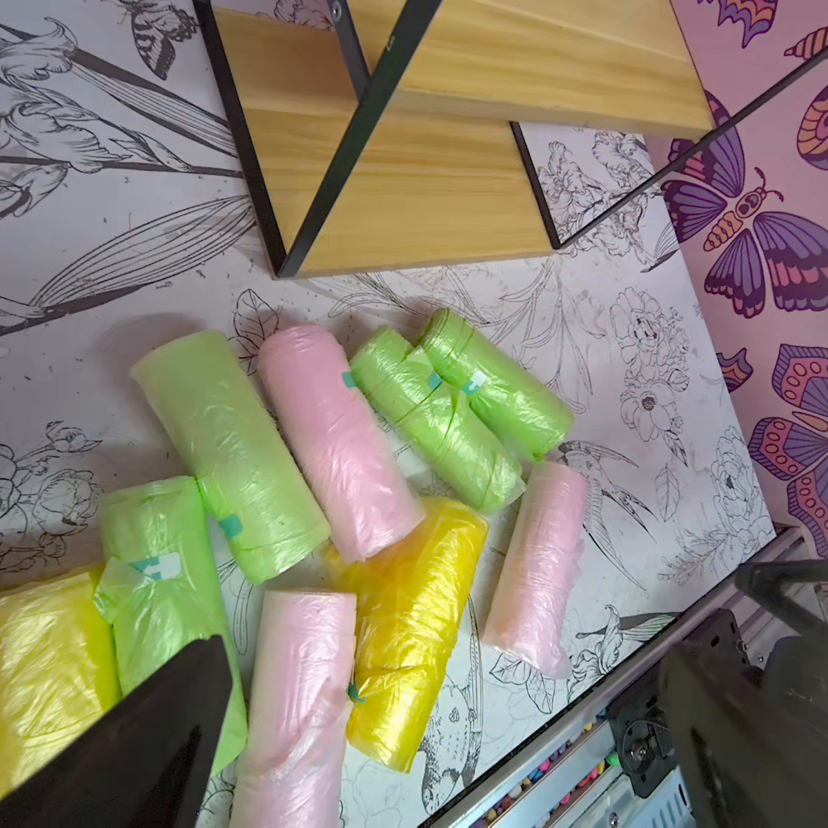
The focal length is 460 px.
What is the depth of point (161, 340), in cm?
28.7
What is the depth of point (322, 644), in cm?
25.1
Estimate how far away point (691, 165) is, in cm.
65.0
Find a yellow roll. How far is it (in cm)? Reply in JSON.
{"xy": [412, 584], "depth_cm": 28.7}
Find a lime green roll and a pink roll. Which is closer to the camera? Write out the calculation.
Lime green roll: pixel (523, 412), depth ≈ 36.2 cm
Pink roll: pixel (334, 438), depth ≈ 28.3 cm
Comparison: 28.3 < 36.2
Answer: pink roll
